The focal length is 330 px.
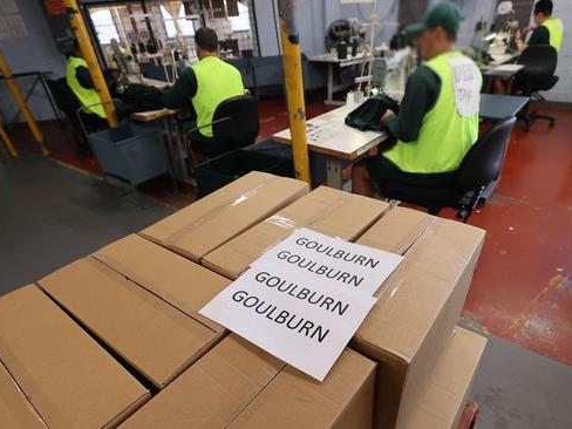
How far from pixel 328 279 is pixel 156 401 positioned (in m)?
0.35

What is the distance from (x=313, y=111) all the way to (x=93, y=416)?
456 cm

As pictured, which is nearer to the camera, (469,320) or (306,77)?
(469,320)

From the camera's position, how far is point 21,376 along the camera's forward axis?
57 cm

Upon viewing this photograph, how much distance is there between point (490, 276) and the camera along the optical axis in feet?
5.70

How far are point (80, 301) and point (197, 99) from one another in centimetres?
195

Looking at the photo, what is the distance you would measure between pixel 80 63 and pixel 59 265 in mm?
2082

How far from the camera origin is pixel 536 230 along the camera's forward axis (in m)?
2.04

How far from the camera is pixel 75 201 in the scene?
121 inches

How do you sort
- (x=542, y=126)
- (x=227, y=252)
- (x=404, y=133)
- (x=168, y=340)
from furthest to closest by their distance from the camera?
(x=542, y=126) → (x=404, y=133) → (x=227, y=252) → (x=168, y=340)

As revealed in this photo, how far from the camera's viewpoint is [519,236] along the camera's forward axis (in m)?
2.01

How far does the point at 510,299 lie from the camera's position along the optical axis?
5.22 feet

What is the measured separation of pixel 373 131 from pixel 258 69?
3.77m

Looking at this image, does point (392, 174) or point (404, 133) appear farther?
point (392, 174)

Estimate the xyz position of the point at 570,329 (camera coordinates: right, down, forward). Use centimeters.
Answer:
(129, 52, 141)

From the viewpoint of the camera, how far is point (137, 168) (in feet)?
9.04

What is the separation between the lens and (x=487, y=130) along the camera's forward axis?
127cm

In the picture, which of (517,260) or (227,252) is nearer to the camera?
(227,252)

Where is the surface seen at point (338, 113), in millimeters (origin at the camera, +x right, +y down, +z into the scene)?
(358, -684, 2223)

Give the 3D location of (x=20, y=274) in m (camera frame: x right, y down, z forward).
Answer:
(-1.65, 0.38, 2.21)

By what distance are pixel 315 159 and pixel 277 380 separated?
1.50m

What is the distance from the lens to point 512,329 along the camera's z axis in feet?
4.72

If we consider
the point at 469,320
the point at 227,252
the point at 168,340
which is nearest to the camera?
the point at 168,340
